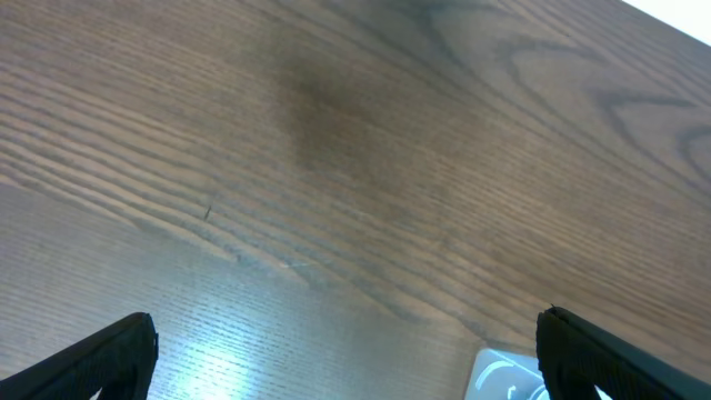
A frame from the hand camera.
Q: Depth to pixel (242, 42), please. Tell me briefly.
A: Estimated at 11.3 inches.
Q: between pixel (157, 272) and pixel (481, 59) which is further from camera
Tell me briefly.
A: Pixel (481, 59) is deeper.
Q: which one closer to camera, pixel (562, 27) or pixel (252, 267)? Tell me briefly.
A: That's pixel (252, 267).
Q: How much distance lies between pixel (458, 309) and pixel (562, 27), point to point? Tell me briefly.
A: Close to 11.1 inches.
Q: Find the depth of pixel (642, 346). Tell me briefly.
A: I'd say 13.3 inches.
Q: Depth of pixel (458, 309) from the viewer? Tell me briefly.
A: 12.2 inches, roughly.
